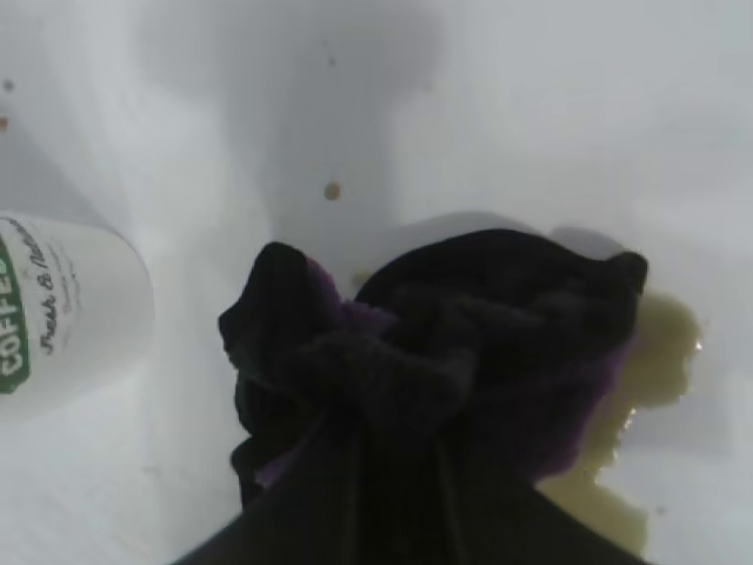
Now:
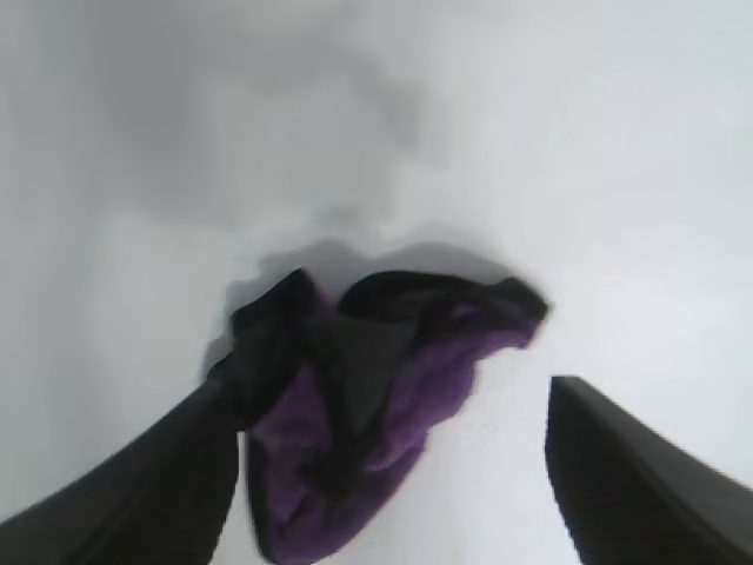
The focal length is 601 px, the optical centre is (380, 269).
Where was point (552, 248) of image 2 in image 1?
out of view
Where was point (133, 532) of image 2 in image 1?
on the gripper
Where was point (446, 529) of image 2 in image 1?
out of view
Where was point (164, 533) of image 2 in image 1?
on the gripper
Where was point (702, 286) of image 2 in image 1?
out of view
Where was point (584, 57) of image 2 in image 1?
out of view
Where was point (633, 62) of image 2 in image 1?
out of view
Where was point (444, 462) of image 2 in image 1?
out of view
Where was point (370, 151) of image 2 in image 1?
out of view
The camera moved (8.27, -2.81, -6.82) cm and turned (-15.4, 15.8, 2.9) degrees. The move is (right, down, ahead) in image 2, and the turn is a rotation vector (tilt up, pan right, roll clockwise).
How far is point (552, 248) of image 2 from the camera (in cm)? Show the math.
Same point in image 1: out of view, so can't triangulate
Estimated depth: about 21.3 cm
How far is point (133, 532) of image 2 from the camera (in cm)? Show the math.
Same point in image 1: it moves with the camera, so can't triangulate
Estimated depth: about 7.7 cm
